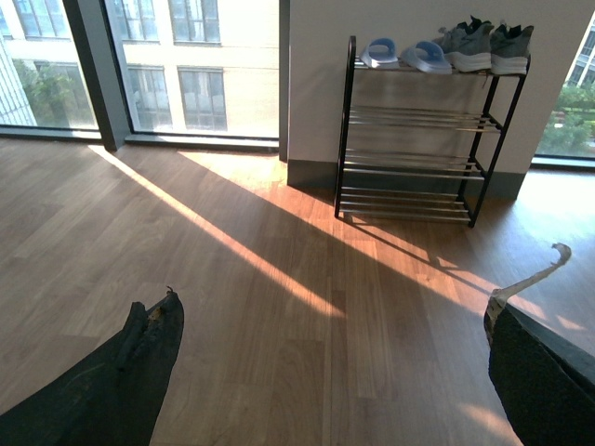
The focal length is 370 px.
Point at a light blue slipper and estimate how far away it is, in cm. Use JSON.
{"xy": [424, 56], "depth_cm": 101.7}
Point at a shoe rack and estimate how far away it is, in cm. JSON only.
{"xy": [447, 208], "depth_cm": 129.7}
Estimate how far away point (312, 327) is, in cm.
83.9
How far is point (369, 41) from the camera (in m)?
1.152
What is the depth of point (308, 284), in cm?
95.6
